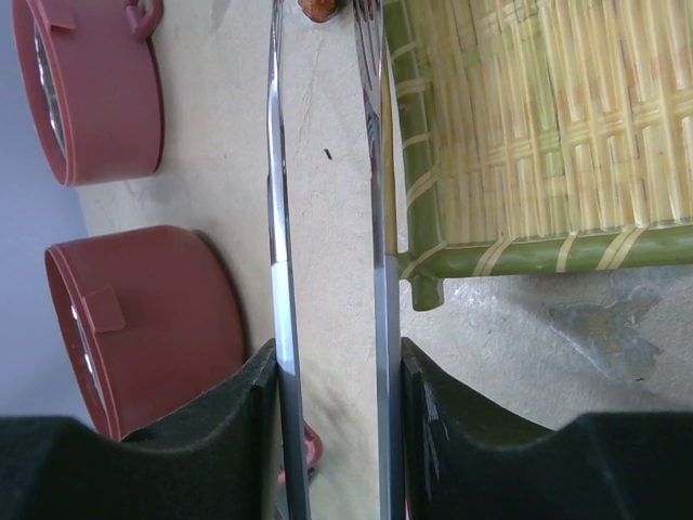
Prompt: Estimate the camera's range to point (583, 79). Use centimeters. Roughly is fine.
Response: 11 cm.

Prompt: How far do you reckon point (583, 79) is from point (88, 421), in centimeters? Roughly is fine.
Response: 90 cm.

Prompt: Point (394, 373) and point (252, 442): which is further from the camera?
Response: Point (394, 373).

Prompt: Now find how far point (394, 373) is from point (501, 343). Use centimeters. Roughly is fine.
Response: 6 cm.

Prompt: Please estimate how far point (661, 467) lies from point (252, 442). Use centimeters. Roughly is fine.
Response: 7 cm.

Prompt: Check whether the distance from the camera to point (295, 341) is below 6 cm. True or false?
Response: False.

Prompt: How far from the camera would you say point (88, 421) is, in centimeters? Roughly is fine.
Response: 79 cm.

